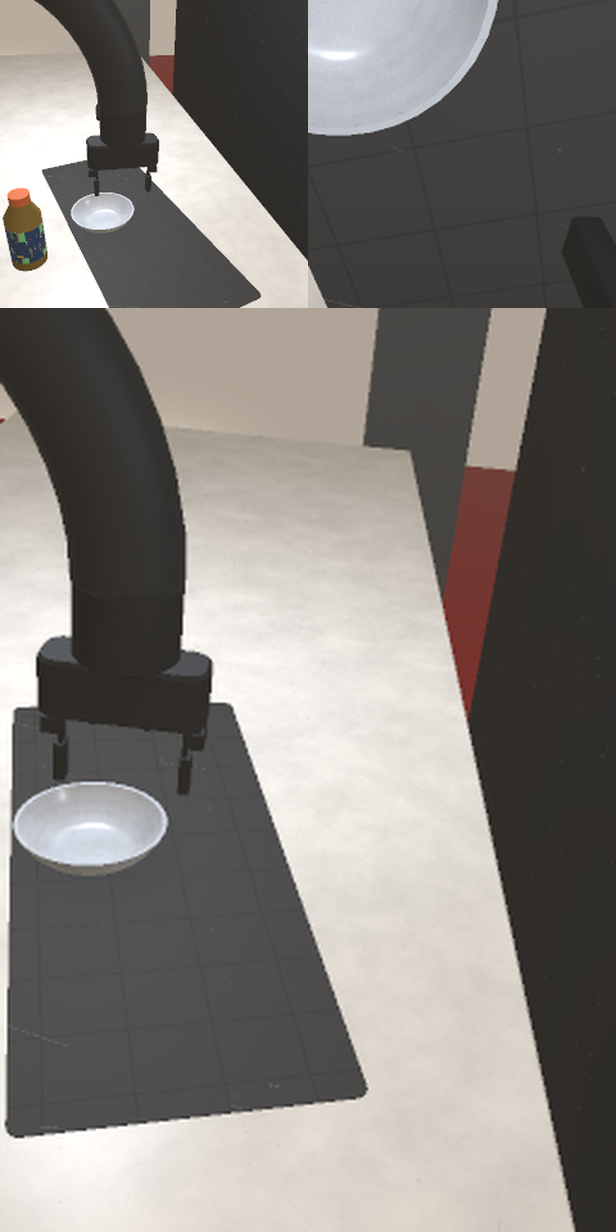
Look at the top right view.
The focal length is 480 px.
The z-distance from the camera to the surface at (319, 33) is 18cm.
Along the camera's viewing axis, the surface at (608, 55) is 20cm out.
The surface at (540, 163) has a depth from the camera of 23cm.
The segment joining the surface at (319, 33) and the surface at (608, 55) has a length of 11cm.
